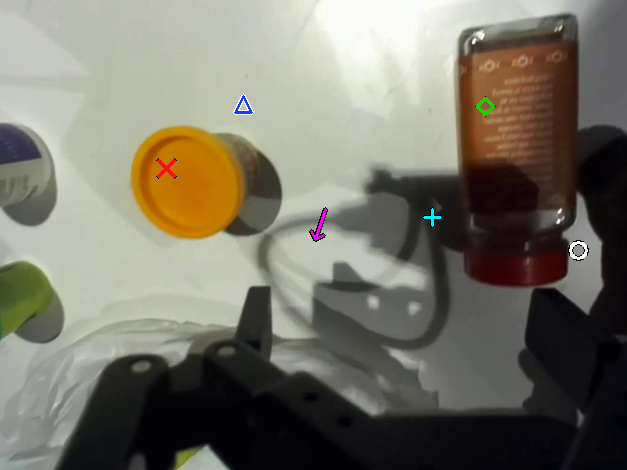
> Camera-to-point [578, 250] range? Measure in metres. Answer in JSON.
{"estimate_m": 0.233}
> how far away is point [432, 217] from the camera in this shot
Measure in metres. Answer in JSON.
{"estimate_m": 0.244}
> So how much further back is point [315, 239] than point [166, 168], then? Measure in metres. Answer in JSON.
{"estimate_m": 0.048}
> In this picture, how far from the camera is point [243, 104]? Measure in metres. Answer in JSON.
{"estimate_m": 0.249}
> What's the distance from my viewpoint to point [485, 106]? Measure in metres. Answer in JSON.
{"estimate_m": 0.186}
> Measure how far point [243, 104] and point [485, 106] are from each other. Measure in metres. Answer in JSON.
{"estimate_m": 0.122}
